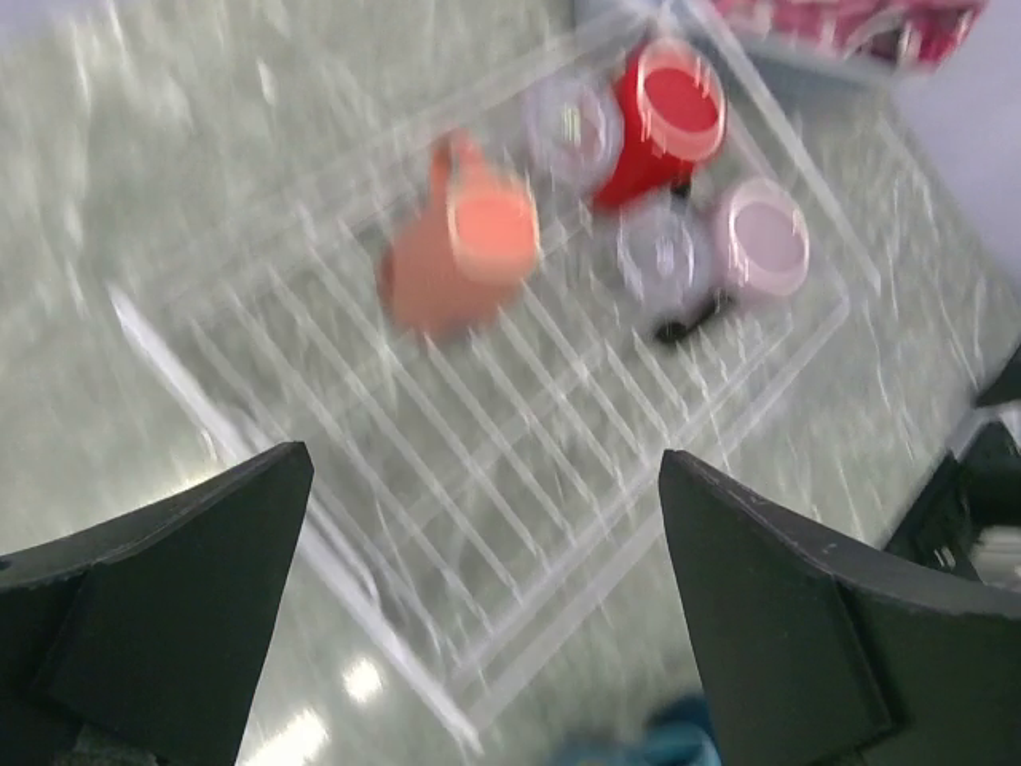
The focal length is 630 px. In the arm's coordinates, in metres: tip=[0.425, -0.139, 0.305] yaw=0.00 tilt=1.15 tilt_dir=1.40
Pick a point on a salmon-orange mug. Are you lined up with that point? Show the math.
Salmon-orange mug: pixel (463, 259)
Where the gripper would land if lowered vertically: (346, 508)
Gap right in the picture ≈ 0.031 m
Gap up in the picture ≈ 0.116 m
Picture right, in the arm's axes = (cos(yaw), sin(yaw)) = (cos(0.00), sin(0.00)) = (1.000, 0.000)
Picture up, in the arm's axes = (-sin(yaw), cos(yaw)) = (0.000, 1.000)
Move = gap right × picture right + gap up × picture up = 0.031 × (1.000, 0.000) + 0.116 × (0.000, 1.000) = (0.031, 0.116) m
Goal = tip + move = (0.425, -0.139) + (0.031, 0.116) = (0.456, -0.023) m
Length of the move = √(0.031² + 0.116²) = 0.120 m
Lined up (within 0.02 m)? 0.120 ≥ 0.02, so no
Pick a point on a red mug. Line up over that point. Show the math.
Red mug: pixel (672, 99)
Where the gripper would land if lowered vertically: (346, 508)
Gap right in the picture ≈ 0.169 m
Gap up in the picture ≈ 0.257 m
Picture right, in the arm's axes = (cos(yaw), sin(yaw)) = (cos(0.00), sin(0.00)) = (1.000, 0.000)
Picture up, in the arm's axes = (-sin(yaw), cos(yaw)) = (0.000, 1.000)
Move = gap right × picture right + gap up × picture up = 0.169 × (1.000, 0.000) + 0.257 × (0.000, 1.000) = (0.169, 0.257) m
Goal = tip + move = (0.425, -0.139) + (0.169, 0.257) = (0.594, 0.118) m
Length of the move = √(0.169² + 0.257²) = 0.308 m
Lined up already (within 0.02 m)? 0.308 ≥ 0.02, so no
